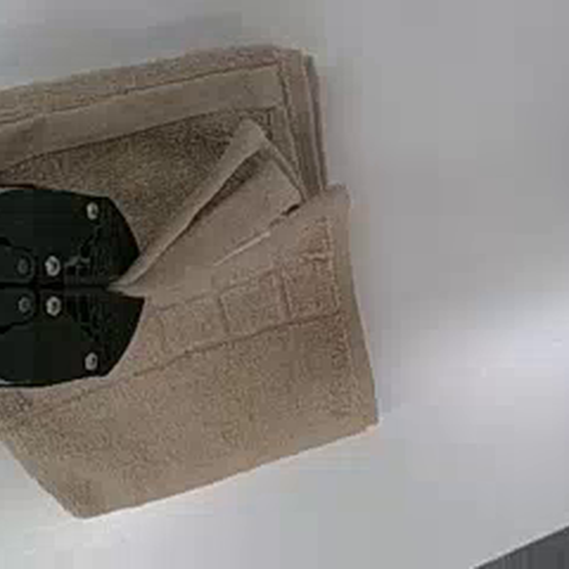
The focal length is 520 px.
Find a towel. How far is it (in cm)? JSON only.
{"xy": [181, 136], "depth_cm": 24.1}
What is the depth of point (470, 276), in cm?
32.2
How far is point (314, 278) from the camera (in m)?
0.28
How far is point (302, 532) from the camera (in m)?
0.35
